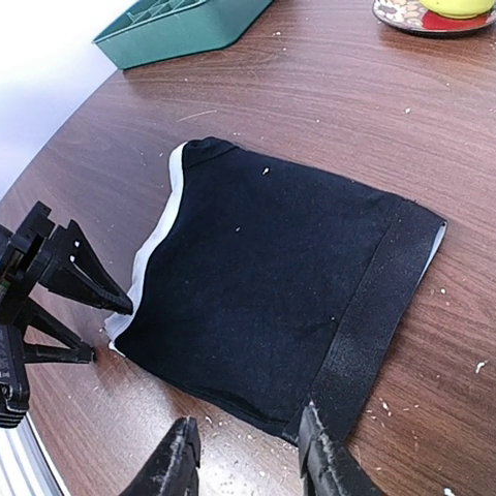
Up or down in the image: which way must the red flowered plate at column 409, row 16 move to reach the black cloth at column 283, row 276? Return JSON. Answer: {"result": "down"}
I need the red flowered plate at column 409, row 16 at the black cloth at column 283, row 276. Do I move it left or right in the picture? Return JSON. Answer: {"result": "left"}
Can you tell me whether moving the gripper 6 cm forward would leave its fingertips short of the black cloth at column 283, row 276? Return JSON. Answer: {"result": true}
